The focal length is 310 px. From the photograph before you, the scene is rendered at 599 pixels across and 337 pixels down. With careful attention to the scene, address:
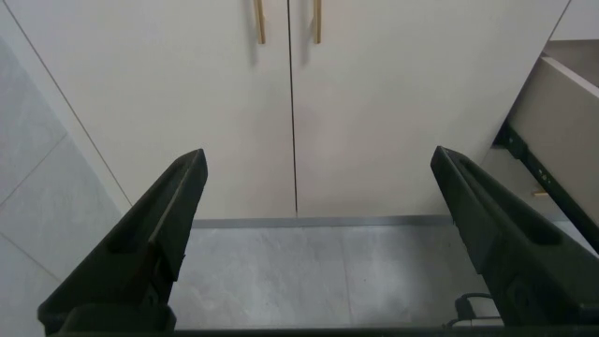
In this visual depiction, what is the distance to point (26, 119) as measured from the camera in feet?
1.656

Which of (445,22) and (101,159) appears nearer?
(445,22)

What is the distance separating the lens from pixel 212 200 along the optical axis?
0.722 meters

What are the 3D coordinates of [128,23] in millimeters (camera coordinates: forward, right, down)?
(449, -248, -220)

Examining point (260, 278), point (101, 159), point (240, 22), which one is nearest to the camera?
point (240, 22)

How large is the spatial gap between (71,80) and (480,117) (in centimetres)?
72.7

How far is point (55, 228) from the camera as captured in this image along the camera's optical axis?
56.4 cm

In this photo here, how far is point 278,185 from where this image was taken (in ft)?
2.258

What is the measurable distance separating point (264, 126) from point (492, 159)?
0.481 m

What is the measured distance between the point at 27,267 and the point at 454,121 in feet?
2.613

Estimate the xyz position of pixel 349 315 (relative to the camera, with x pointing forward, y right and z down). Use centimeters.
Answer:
(69.9, 12.3, 32.9)

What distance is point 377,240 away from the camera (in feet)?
2.724

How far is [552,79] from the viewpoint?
0.483m

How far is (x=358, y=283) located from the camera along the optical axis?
0.750 m

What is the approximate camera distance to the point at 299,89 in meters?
0.522

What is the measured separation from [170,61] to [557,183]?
2.112 ft

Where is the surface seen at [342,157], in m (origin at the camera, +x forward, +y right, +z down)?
(0.630, 0.094, -0.030)

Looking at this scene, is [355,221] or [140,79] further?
[355,221]

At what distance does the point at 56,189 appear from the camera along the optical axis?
564mm

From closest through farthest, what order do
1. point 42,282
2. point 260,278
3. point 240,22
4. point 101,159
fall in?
point 240,22 → point 42,282 → point 101,159 → point 260,278

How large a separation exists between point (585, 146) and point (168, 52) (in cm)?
63.4

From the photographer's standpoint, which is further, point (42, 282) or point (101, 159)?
point (101, 159)

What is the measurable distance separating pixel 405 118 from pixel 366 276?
0.412m
